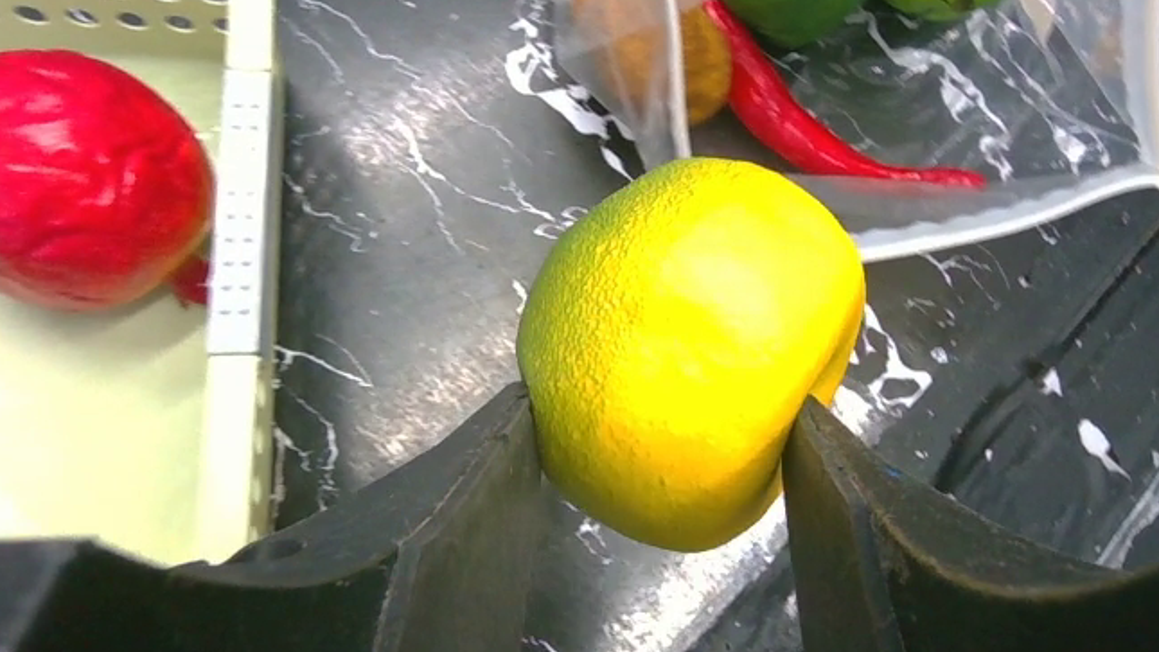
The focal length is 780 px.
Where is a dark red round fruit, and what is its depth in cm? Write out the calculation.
Location: (67, 158)
Edge pixels: (70, 52), (70, 309)
Apparent size = 309 - 52 = 257 px
True size ≈ 7.2 cm
Distance = focal length × true size / apparent size = 780 × 7.2 / 257 = 21.9 cm
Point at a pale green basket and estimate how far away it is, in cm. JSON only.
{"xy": [97, 412], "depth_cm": 24.7}
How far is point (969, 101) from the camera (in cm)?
36.6
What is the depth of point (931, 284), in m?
0.33
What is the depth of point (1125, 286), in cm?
35.8
